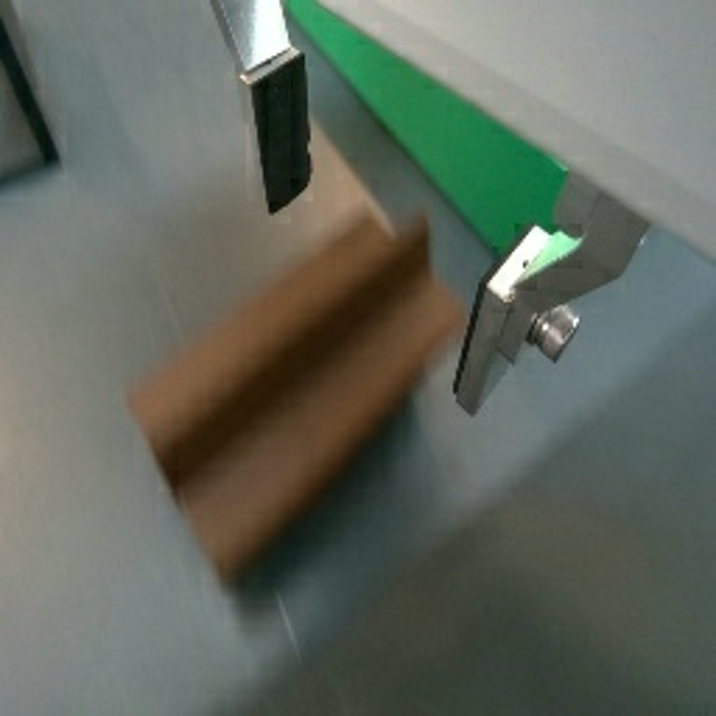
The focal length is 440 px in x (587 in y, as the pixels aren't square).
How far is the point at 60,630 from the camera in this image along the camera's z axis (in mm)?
129

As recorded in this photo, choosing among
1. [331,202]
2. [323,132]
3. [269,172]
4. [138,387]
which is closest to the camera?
[138,387]

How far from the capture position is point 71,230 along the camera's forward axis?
19.8cm

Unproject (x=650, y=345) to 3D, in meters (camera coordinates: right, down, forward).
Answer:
(0.137, -0.004, 0.197)

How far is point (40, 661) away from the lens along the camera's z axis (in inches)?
4.96

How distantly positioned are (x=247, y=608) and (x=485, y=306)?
0.326ft

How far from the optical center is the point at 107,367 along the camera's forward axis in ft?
0.56

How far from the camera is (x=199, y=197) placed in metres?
0.21

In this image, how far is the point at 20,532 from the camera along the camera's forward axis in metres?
0.14

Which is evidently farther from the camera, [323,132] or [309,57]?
[309,57]

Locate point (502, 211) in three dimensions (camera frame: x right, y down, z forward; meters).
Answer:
(0.069, -0.050, 0.199)

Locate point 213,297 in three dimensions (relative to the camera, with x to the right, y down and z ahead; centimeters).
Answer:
(-5.9, -1.9, 18.8)

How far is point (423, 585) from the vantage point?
0.13 metres

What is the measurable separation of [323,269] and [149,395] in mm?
64

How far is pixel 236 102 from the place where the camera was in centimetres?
25.0

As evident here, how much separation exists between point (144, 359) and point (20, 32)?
194mm

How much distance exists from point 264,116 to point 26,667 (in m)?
0.15

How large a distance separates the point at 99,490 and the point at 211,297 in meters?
0.07

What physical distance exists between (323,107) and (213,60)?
7.5 cm

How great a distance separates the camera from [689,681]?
81 mm

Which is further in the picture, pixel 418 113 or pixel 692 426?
pixel 418 113

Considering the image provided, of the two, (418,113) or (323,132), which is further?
(323,132)

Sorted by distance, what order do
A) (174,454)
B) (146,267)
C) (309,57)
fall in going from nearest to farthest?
(174,454) → (146,267) → (309,57)
